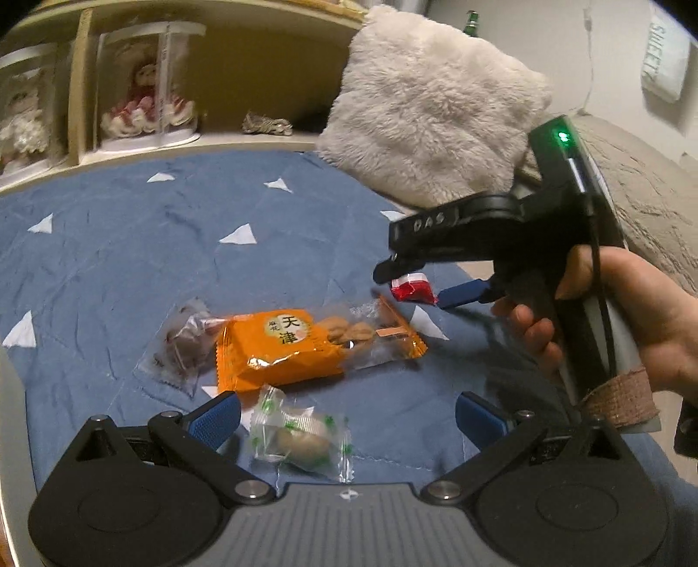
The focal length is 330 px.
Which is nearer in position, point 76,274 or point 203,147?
point 76,274

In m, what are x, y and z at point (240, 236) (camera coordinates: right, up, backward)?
(-0.099, 0.076, -0.281)

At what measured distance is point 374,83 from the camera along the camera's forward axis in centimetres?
40.6

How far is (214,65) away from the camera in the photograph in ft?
1.648

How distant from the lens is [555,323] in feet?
0.540

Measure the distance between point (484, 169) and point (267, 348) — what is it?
0.440 m

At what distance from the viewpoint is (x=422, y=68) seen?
14.72 inches

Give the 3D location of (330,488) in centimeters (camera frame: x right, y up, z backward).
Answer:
(-0.4, -3.6, -6.2)

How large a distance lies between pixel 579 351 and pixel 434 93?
41.8 cm

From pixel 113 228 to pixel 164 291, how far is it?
0.113 meters

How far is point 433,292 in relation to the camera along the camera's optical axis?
0.976 feet

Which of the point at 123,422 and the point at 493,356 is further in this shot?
the point at 493,356

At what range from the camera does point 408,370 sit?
21.8cm

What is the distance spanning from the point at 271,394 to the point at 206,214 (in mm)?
219

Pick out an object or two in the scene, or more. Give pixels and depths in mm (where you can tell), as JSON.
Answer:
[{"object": "furry cushion", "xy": [436, 122], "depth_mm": 404}, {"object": "blue quilt", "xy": [131, 244], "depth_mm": 232}, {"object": "orange snack packet", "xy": [301, 345], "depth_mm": 181}, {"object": "shelf", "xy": [183, 144], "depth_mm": 421}, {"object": "clear case", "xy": [146, 100]}]

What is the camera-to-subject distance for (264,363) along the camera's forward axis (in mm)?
166

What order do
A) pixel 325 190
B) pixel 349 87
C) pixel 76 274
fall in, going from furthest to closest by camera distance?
pixel 349 87 > pixel 325 190 > pixel 76 274

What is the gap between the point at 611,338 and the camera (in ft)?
0.425
